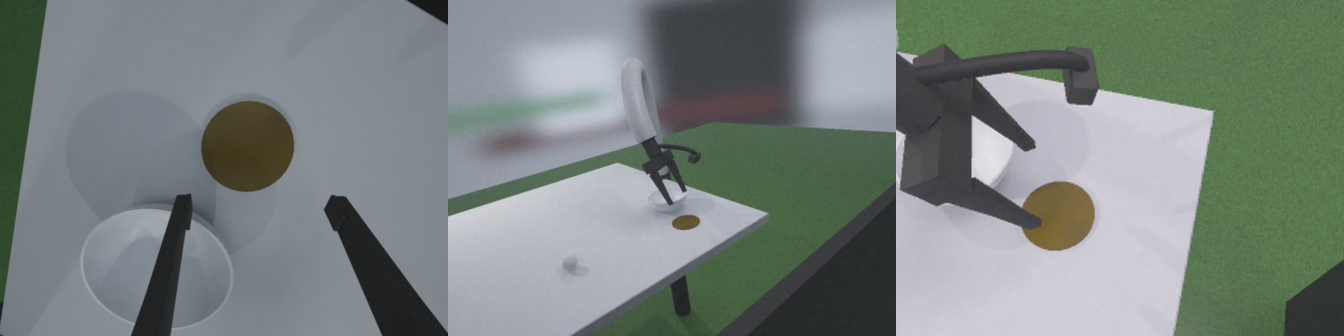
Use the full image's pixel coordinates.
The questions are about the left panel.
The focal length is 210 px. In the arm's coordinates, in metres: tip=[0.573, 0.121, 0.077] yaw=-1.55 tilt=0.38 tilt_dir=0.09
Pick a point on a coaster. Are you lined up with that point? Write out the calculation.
Coaster: pixel (247, 146)
Spot straight below the gripper: (248, 163)
Offset right in the image ≈ -0.002 m
Offset up in the image ≈ 0.016 m
Image right, in the arm's axes = (cos(yaw), sin(yaw)) = (cos(-1.55), sin(-1.55)) = (0.021, -1.000)
Image up, in the arm's axes = (-sin(yaw), cos(yaw)) = (1.000, 0.021)
Move = offset right * image right + offset up * image up = -0.002 * (0.021, -1.000) + 0.016 * (1.000, 0.021) = (0.016, 0.002) m
Goal = tip + move = (0.573, 0.121) + (0.016, 0.002) = (0.589, 0.123) m
Distance to move = sqrt(0.016^2 + 0.002^2) = 0.016 m
Lined up (within 0.02 m)? 0.016 < 0.02, so yes
